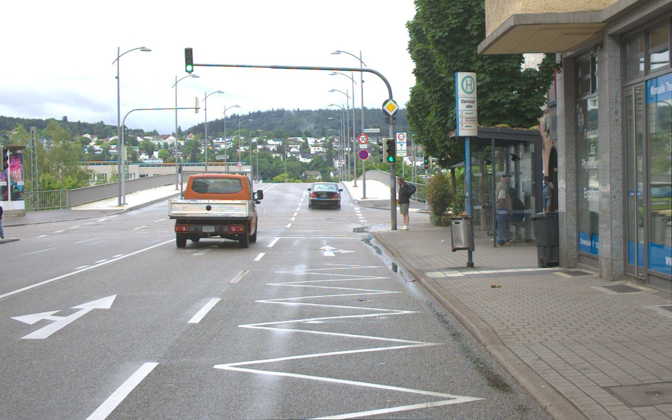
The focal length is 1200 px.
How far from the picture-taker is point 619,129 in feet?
54.1

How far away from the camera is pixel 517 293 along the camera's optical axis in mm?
16031

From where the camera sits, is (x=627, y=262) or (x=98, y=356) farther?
(x=627, y=262)

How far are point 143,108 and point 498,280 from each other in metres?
51.2

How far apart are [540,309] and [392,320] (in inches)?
67.4

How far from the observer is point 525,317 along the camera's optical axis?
13.2 metres

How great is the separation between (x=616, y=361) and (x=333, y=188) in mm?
52559

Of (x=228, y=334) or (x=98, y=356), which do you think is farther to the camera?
(x=228, y=334)

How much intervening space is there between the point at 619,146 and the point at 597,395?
8.36 metres

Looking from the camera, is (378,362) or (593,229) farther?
(593,229)

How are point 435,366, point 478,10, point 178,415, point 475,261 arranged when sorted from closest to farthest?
point 178,415 < point 435,366 < point 475,261 < point 478,10

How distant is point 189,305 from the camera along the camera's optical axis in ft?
50.9

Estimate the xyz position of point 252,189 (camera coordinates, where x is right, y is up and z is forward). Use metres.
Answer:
(-2.16, 0.44, 32.02)

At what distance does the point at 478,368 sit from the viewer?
1039 cm

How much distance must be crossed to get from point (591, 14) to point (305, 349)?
295 inches

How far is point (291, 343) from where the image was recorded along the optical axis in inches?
471

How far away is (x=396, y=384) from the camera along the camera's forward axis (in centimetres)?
945

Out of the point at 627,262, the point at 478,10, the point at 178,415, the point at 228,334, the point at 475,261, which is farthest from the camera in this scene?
the point at 478,10

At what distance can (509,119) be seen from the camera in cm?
3274

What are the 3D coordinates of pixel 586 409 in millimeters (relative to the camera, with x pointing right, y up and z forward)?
(1734, -1389, 8229)

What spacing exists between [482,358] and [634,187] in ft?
21.0

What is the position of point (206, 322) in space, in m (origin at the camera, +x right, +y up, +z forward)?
(-1.45, -1.31, 13.61)

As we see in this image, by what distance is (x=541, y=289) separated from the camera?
16343 millimetres
